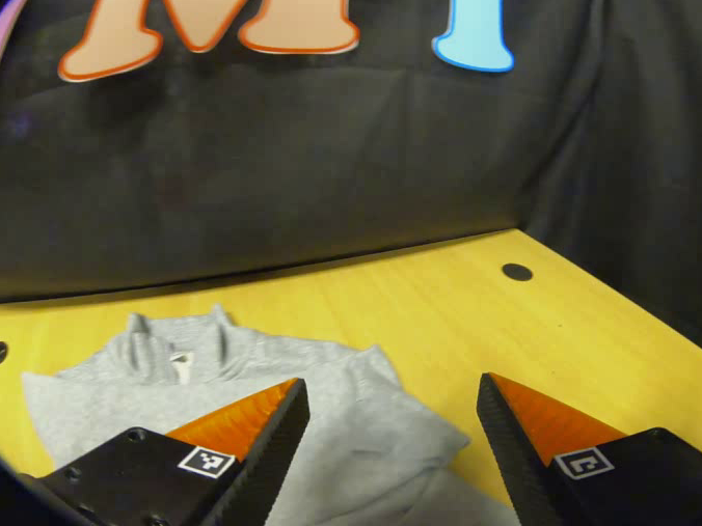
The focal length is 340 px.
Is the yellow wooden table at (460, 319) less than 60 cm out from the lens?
Yes.
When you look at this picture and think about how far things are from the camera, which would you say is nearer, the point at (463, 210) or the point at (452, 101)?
Should be the point at (452, 101).
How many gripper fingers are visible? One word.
Two
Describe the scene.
A grey garment lies on a yellow wooden surface, with the gripper's black and orange fingers in front of it. Behind is a black curtain or sheet with parts of large colourful letters along the top.
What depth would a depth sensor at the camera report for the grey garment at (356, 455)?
I'd estimate 20.3 cm.
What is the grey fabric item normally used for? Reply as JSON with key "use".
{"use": "wearing as clothing"}
